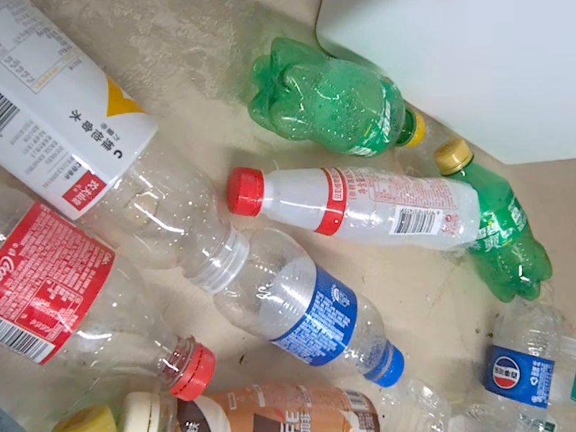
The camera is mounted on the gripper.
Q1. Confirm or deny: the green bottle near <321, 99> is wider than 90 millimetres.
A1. no

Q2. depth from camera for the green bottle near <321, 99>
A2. 317 millimetres

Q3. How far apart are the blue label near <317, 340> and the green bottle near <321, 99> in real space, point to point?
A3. 145 millimetres

